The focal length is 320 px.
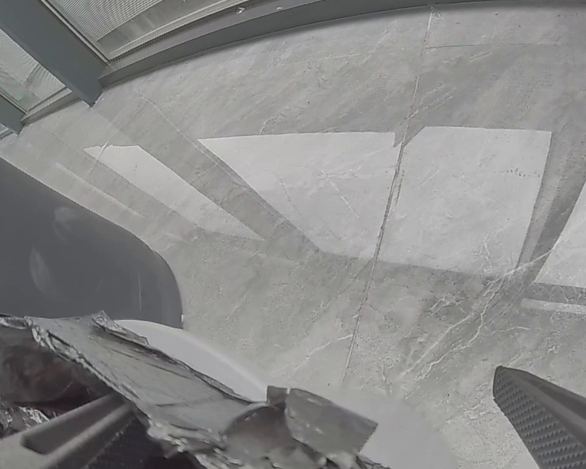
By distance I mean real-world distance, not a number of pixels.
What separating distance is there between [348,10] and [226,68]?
28.9 cm

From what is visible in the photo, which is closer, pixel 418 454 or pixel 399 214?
pixel 418 454

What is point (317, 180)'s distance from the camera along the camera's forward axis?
1.318 ft

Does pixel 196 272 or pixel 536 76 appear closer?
pixel 536 76

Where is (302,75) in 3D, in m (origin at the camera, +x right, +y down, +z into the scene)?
(0.012, -0.266, 0.508)

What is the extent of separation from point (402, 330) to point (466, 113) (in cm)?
25.9

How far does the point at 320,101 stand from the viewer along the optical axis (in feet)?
1.505

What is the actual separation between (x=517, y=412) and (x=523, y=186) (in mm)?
277

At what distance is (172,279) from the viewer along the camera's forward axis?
0.450 m

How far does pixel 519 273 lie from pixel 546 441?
0.238 metres

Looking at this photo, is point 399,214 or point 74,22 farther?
point 74,22

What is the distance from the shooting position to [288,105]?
1.616 feet

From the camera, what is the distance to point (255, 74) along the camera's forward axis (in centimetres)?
58.3

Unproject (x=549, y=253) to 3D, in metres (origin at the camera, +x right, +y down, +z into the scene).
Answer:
(0.230, 0.021, 0.239)

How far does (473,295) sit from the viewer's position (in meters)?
0.262

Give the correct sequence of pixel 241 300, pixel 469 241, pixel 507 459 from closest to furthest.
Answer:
pixel 507 459
pixel 469 241
pixel 241 300

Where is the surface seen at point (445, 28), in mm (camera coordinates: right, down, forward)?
(225, -311, 398)

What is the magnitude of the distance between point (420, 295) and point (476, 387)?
97mm

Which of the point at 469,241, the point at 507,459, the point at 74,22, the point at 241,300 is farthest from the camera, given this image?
the point at 74,22

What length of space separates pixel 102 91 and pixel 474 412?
141.5 cm

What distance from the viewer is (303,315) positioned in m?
0.339

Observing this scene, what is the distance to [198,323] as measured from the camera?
407 millimetres

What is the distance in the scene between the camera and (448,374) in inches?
9.79
